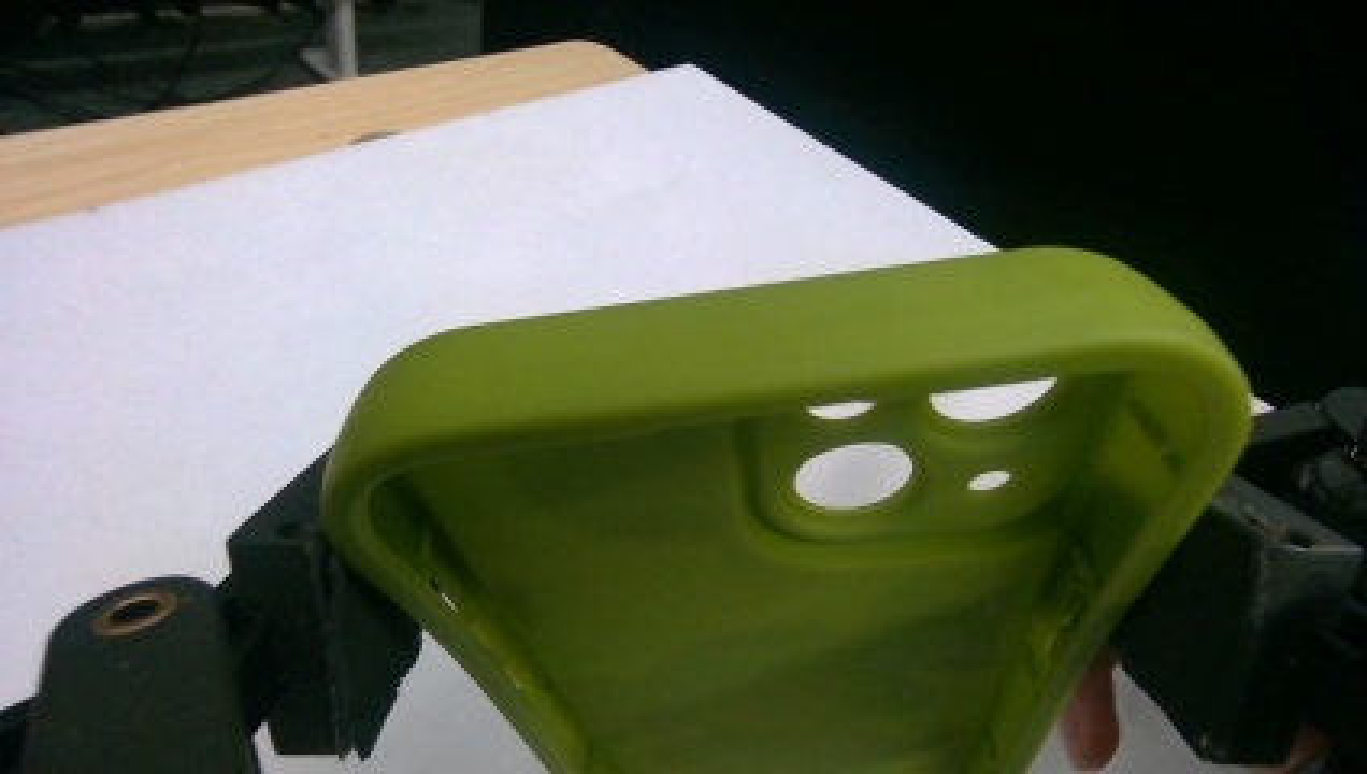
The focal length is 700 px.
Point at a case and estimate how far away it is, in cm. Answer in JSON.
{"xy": [807, 533], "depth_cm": 8.0}
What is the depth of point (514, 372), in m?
0.060
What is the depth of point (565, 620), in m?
0.087
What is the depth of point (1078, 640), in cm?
8.0
